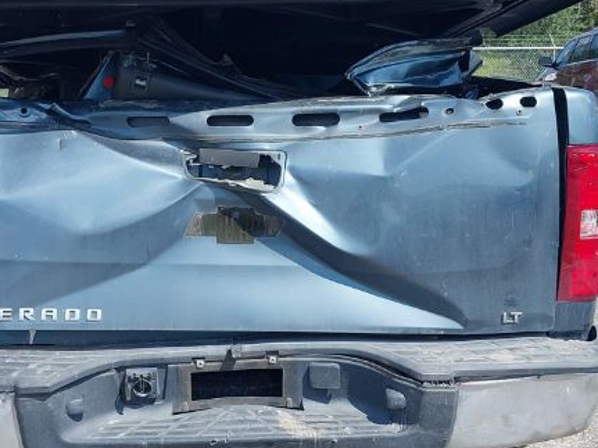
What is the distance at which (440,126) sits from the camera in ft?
9.71

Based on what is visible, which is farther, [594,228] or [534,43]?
[534,43]

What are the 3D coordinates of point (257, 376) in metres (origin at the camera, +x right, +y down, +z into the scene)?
(-0.13, 0.48, 2.90)

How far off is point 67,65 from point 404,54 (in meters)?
1.81

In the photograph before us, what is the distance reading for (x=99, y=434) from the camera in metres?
2.74

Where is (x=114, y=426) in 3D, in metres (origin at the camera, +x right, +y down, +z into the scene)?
(-0.56, 0.61, 2.78)

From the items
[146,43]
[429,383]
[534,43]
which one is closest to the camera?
[429,383]

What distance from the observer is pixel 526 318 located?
307 cm

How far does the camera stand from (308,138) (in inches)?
116

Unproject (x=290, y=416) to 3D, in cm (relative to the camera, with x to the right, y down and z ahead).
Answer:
(-3, 59, 283)

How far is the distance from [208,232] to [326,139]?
0.48m

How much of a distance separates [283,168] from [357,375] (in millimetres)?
682

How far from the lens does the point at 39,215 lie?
286cm

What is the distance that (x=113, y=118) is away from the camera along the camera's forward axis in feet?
9.76

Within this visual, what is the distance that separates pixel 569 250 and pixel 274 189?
3.29 ft

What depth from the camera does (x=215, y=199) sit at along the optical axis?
9.53ft

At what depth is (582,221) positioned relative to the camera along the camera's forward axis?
10.00 feet

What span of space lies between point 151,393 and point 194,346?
7.8 inches

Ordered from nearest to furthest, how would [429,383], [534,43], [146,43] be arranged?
1. [429,383]
2. [146,43]
3. [534,43]

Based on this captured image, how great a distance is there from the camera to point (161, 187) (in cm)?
290

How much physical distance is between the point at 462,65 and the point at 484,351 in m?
1.21
